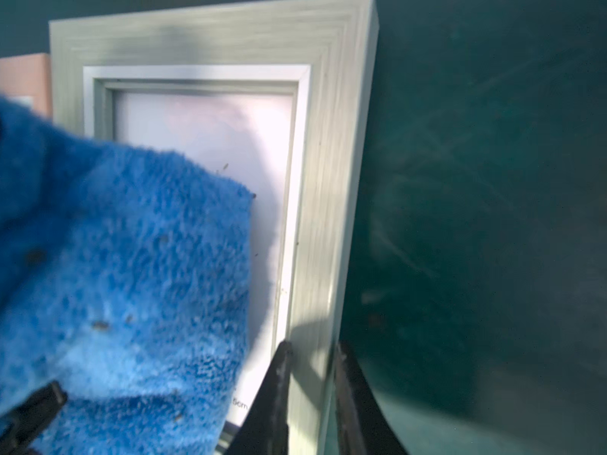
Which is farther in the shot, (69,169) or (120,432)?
(120,432)

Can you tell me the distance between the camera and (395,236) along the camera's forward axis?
9.3cm

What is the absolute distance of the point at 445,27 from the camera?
0.260 feet

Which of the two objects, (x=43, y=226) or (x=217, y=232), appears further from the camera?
(x=217, y=232)

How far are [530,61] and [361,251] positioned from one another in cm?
7.5

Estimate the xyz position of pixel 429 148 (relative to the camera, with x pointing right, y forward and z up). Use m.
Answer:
(0.043, 0.085, 0.025)

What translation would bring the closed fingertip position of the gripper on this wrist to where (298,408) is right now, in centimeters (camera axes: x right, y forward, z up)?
(-0.3, 0.1, -1.5)

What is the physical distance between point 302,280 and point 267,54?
7.2cm

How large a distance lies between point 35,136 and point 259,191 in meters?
0.061

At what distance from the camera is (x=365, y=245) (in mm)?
97

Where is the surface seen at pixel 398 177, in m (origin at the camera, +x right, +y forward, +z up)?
(0.034, 0.090, 0.017)

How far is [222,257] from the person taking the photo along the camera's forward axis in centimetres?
8.6

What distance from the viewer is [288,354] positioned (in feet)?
0.285

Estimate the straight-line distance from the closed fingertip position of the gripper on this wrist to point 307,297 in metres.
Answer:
0.026

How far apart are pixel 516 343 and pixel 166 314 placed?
112 millimetres

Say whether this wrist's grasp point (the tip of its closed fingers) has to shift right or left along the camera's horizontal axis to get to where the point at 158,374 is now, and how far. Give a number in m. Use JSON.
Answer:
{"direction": "left", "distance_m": 0.048}

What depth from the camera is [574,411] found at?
83 millimetres

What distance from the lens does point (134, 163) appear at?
73 millimetres

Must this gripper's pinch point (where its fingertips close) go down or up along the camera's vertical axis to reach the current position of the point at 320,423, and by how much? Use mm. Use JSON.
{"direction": "down", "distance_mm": 19}

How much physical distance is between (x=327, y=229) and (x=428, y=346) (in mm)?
56

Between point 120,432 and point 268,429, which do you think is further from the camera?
point 120,432

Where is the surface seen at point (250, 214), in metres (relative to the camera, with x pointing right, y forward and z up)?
(-0.020, 0.098, 0.005)

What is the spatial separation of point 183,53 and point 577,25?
0.124 meters

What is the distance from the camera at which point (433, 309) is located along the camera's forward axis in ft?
0.302

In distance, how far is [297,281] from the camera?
9.1 cm
